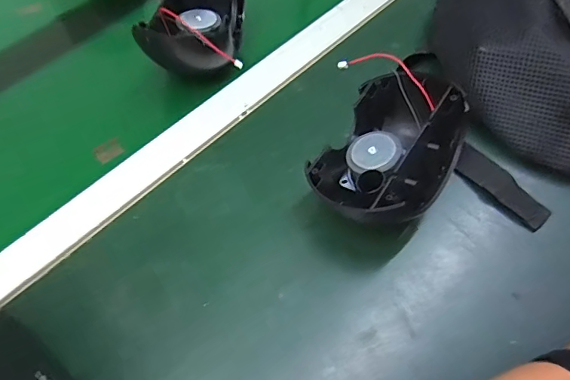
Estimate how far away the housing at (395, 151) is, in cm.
36.3
